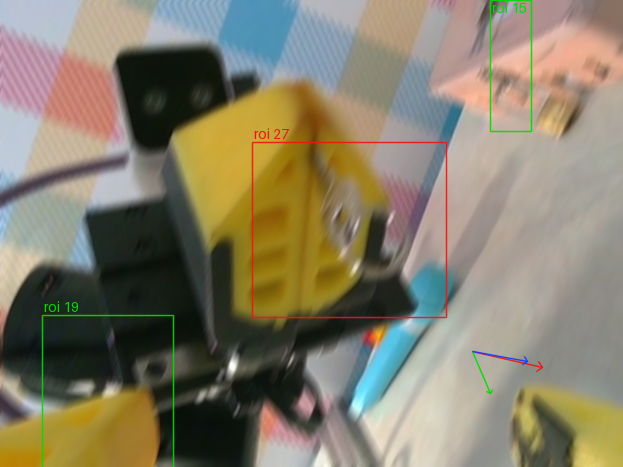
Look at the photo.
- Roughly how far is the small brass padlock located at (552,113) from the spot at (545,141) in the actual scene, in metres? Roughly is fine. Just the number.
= 0.04
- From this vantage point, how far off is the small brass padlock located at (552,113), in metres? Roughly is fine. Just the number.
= 0.43
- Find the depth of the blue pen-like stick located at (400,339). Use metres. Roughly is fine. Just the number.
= 0.56
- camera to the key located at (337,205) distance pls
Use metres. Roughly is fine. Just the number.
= 0.12
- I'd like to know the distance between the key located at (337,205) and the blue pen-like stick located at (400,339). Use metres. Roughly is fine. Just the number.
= 0.47
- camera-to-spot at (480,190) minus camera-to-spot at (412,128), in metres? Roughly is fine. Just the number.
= -0.19
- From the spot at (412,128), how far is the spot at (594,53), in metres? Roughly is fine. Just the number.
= 0.38
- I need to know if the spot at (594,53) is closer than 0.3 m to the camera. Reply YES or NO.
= NO
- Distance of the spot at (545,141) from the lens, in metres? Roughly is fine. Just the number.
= 0.46
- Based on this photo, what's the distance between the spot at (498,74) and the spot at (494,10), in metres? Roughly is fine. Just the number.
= 0.06
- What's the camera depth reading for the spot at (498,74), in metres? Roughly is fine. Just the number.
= 0.45
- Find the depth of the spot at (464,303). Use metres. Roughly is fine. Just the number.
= 0.51
